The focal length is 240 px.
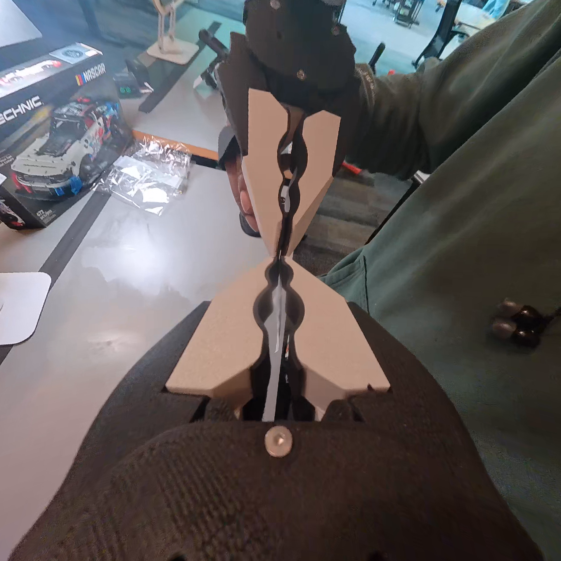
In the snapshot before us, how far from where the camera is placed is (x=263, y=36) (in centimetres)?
13.9

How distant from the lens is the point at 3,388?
1.470ft

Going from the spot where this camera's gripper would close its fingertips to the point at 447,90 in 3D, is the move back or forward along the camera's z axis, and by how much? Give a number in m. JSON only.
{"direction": "forward", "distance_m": 0.138}

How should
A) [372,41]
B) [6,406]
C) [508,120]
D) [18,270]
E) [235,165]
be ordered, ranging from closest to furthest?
[235,165] < [508,120] < [6,406] < [18,270] < [372,41]

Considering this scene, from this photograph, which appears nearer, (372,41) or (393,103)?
(393,103)

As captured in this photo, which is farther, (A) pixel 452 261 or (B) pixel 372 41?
(B) pixel 372 41

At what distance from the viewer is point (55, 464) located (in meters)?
0.414

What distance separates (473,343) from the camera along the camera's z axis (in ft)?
0.662

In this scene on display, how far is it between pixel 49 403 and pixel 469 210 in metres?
0.729

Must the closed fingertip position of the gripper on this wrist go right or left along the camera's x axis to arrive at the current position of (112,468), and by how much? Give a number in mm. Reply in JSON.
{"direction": "left", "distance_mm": 35}

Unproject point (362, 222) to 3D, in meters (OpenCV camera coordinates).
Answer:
(0.670, -0.473, 1.931)

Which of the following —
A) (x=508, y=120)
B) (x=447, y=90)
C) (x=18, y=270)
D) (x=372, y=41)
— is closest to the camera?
(x=508, y=120)

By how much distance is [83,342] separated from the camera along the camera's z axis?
1.673 feet

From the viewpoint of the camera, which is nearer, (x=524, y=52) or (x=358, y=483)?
(x=358, y=483)

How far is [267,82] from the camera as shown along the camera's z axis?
0.148 metres

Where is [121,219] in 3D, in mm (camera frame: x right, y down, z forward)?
(-452, -172, 669)

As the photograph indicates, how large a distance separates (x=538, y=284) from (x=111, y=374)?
65.9cm

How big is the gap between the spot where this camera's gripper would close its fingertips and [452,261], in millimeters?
184

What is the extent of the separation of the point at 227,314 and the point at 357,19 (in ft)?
22.173

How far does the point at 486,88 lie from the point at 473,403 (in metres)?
0.319

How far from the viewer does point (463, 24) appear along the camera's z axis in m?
2.750

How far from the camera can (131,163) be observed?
729mm

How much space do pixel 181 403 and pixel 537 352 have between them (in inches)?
9.22

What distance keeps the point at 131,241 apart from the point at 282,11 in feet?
2.134

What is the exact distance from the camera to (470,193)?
0.752 ft

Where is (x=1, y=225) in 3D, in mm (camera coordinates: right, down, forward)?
(-705, -139, 594)

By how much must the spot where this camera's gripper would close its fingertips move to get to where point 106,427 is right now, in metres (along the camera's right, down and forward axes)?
(-0.041, 0.049, -0.097)
